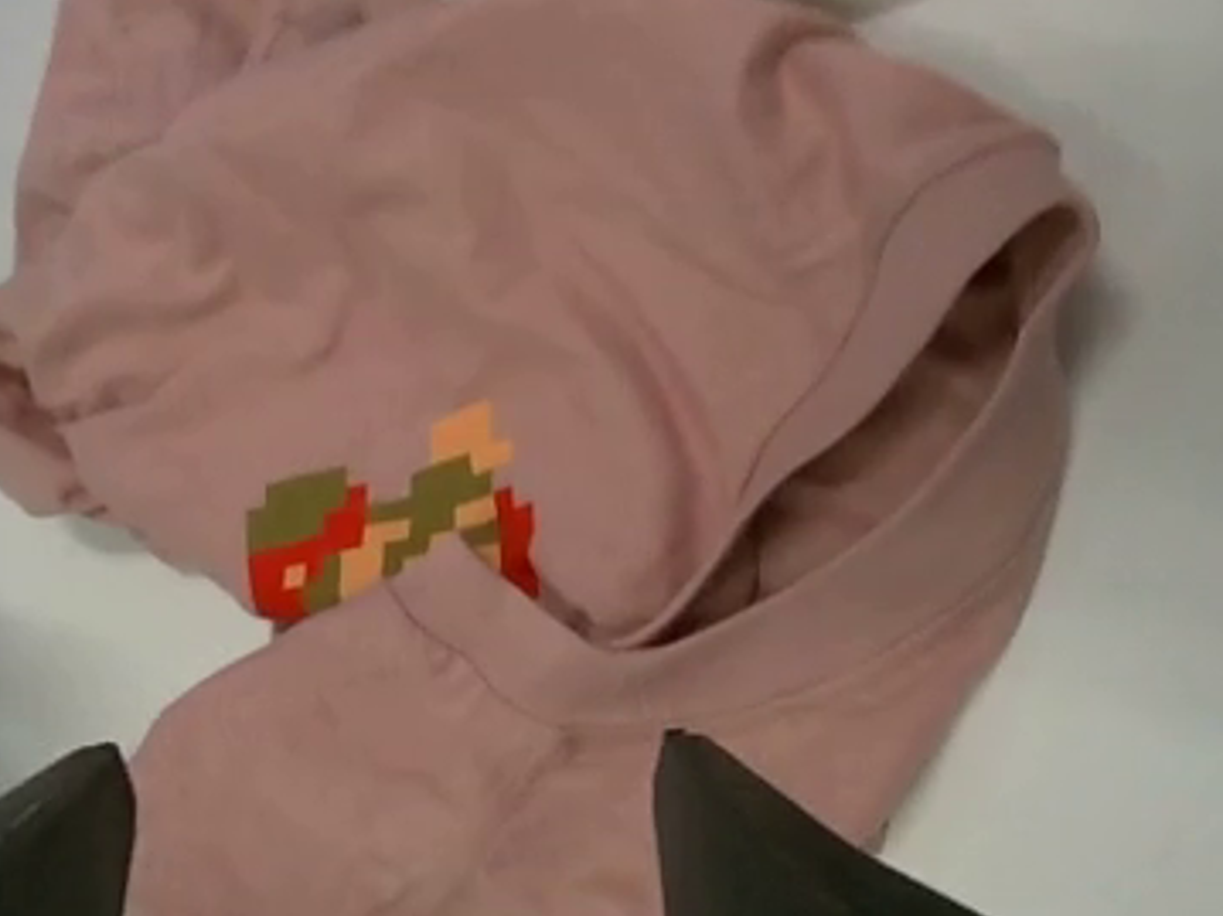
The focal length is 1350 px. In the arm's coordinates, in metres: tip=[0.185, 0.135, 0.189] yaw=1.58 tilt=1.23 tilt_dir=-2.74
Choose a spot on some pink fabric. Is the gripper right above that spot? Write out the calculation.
Pink fabric: pixel (625, 284)
Where the gripper would land: (1049, 791)
Error right in the picture ≈ -0.079 m
Error up in the picture ≈ 0.123 m
Picture right, in the arm's axes = (cos(yaw), sin(yaw)) = (cos(1.58), sin(1.58)) = (-0.009, 1.000)
Picture up, in the arm's axes = (-sin(yaw), cos(yaw)) = (-1.000, -0.009)
Move = error right * picture right + error up * picture up = -0.079 * (-0.009, 1.000) + 0.123 * (-1.000, -0.009) = (-0.122, -0.080) m
New position = tip + move = (0.185, 0.135) + (-0.122, -0.080) = (0.063, 0.055) m
Distance to move = sqrt((-0.122)^2 + (-0.080)^2) = 0.146 m
Lined up (within 0.02 m)? 0.146 >= 0.02, so no
